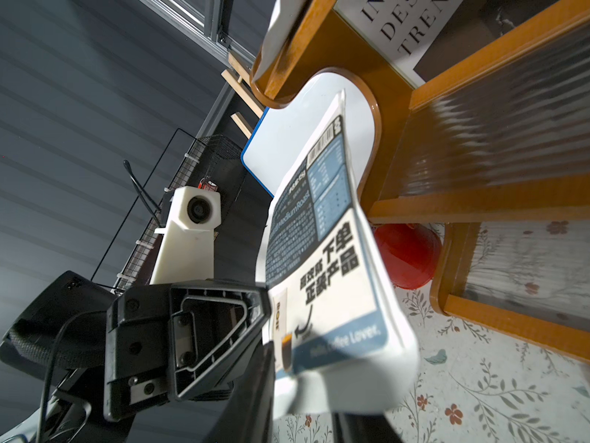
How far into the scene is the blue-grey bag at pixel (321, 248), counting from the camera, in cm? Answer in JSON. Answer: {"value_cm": 9.5}
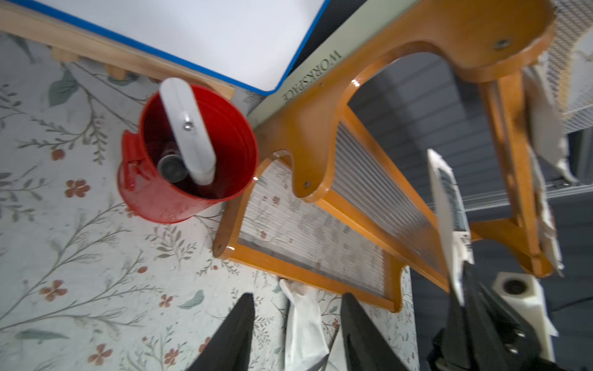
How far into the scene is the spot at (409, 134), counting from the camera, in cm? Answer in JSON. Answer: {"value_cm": 54.8}
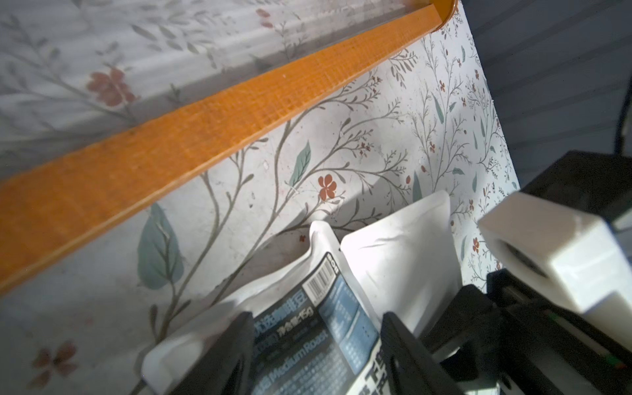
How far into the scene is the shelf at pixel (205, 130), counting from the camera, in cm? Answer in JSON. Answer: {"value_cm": 7.8}
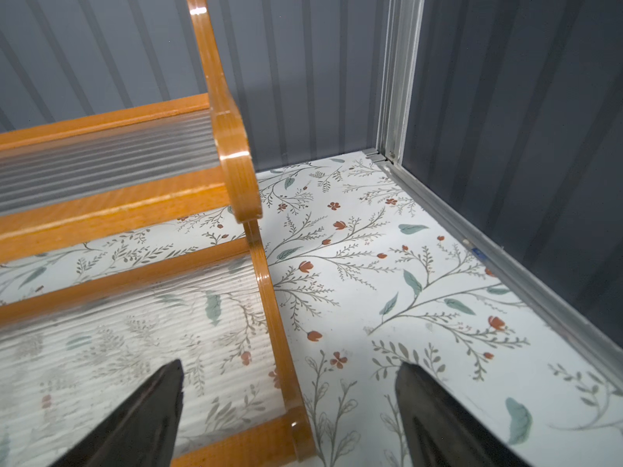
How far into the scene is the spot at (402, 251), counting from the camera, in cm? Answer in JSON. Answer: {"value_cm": 29.1}
